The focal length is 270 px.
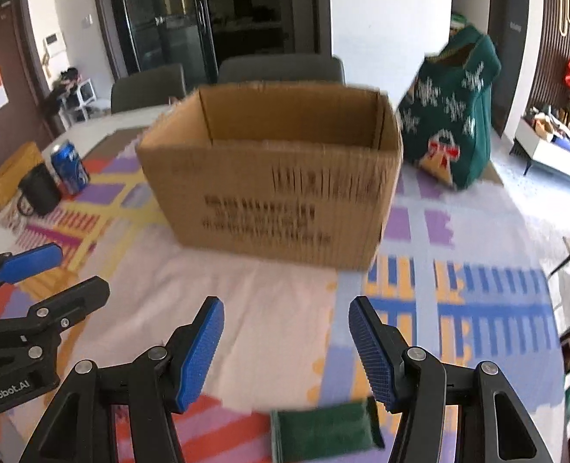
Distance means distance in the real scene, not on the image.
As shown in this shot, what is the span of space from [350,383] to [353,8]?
54.91 inches

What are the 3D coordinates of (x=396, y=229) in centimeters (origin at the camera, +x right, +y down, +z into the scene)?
(13.9, -0.2, 31.3)

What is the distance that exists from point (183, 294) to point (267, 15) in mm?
3657

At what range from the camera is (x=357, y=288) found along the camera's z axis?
0.265 meters

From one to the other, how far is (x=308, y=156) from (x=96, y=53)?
2.169m

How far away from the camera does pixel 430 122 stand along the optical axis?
1.027ft

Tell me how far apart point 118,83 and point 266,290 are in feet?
3.419

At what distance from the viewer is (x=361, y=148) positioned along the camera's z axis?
0.314 meters

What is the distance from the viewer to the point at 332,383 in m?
0.203

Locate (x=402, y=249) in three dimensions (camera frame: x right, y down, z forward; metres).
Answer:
(0.137, 0.021, 0.292)

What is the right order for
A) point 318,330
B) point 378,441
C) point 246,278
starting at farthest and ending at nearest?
point 246,278 > point 318,330 > point 378,441

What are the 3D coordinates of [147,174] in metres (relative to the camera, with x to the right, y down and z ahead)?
(-0.132, -0.055, 0.228)

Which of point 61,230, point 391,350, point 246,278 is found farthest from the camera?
point 61,230

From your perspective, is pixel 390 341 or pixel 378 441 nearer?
pixel 390 341

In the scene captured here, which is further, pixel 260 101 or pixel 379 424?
pixel 260 101

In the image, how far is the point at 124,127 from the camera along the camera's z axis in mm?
656

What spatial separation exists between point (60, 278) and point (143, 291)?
174 millimetres

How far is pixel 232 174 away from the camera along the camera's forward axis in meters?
0.206

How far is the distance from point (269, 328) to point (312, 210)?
0.392 feet

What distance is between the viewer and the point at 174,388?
0.205 ft

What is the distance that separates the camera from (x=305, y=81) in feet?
2.068

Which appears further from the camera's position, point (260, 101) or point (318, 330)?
point (260, 101)

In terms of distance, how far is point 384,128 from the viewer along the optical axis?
24.4 centimetres
